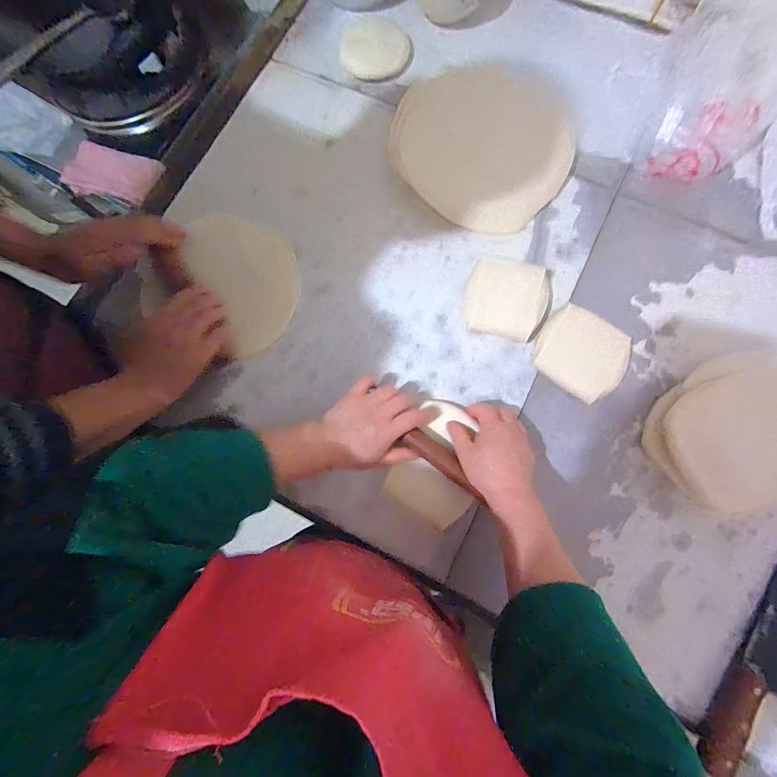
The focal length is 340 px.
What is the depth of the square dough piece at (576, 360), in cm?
44.3
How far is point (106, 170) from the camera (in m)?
0.656
